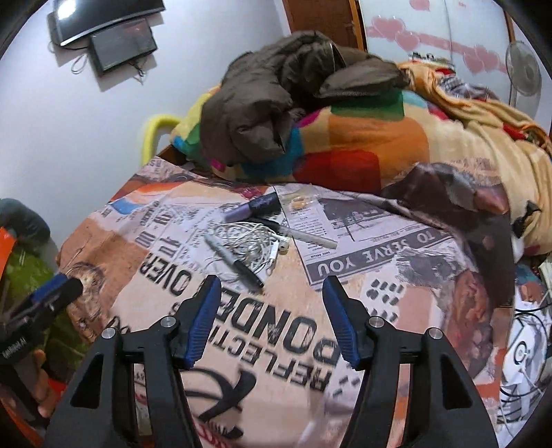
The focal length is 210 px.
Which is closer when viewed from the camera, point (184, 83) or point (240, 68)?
point (240, 68)

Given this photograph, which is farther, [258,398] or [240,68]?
[240,68]

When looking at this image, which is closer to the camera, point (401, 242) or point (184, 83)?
point (401, 242)

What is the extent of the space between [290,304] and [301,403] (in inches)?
4.22

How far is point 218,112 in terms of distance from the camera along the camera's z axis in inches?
12.52

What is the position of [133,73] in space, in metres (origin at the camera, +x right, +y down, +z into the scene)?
(-0.805, -0.915, 0.807)

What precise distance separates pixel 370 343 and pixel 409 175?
1.016 feet

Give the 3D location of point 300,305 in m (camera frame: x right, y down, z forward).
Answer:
(0.033, 0.082, 0.213)

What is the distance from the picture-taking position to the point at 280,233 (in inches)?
11.21

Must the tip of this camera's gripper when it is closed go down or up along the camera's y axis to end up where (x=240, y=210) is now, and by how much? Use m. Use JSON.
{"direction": "up", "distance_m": 0.063}

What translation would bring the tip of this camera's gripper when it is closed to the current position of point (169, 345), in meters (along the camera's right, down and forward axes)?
(-0.037, 0.006, -0.067)

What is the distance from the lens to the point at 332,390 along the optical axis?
0.146m

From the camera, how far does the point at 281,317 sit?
0.209m

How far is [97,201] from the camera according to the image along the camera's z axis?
0.904 metres

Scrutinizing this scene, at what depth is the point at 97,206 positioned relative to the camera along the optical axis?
909mm

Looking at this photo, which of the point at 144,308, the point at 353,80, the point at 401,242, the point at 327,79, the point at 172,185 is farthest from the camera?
the point at 172,185

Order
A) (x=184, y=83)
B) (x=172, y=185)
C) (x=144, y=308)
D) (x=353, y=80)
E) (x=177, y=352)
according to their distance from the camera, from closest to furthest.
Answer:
(x=177, y=352) → (x=144, y=308) → (x=353, y=80) → (x=172, y=185) → (x=184, y=83)

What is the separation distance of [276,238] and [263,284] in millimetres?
67

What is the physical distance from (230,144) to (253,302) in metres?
0.258

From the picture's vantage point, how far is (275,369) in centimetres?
17.3

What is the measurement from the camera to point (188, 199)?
1.338 ft

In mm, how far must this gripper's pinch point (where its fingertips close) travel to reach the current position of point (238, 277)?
133

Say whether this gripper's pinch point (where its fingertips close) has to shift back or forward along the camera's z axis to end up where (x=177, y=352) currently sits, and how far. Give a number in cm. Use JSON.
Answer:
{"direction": "back", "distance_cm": 6.8}

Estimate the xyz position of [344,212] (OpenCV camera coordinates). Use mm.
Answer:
(103, -22, 281)

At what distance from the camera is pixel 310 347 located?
0.593ft

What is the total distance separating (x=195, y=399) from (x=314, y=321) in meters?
0.156

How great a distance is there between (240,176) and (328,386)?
1.531 feet
